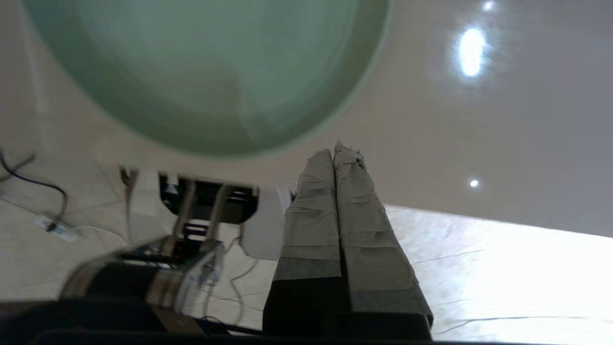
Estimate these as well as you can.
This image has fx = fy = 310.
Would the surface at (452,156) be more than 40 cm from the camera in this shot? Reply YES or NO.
NO

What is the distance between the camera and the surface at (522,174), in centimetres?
About 22.8 cm

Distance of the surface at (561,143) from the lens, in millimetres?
About 217 mm

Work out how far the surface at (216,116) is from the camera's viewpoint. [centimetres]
About 20.5 cm

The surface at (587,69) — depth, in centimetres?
About 19.3 cm

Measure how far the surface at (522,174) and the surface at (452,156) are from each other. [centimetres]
About 5.9 cm

